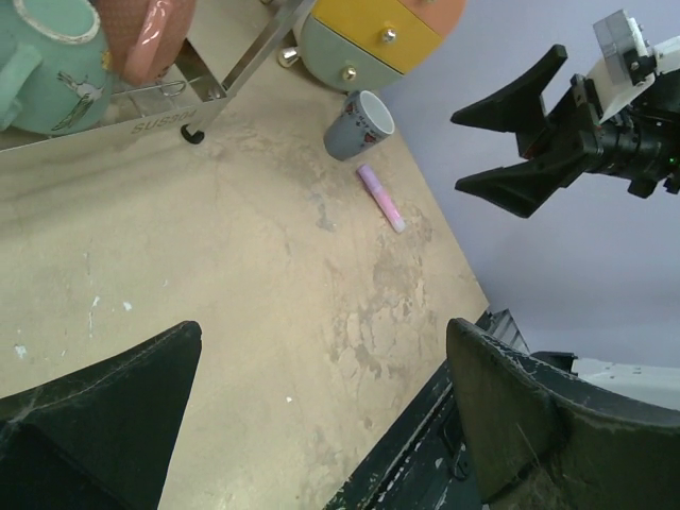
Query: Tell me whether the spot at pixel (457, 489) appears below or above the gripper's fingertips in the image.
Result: below
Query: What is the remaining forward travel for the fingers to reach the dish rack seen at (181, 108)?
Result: about 0.232 m
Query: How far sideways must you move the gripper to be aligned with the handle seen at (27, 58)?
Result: 0.170 m left
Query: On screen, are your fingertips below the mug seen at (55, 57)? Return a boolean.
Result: true
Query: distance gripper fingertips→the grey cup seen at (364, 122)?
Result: about 0.445 m
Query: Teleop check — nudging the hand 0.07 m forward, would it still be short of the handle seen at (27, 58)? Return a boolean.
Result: true
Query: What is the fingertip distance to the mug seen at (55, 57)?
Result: about 0.235 m
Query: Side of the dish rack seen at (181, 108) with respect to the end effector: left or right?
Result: left
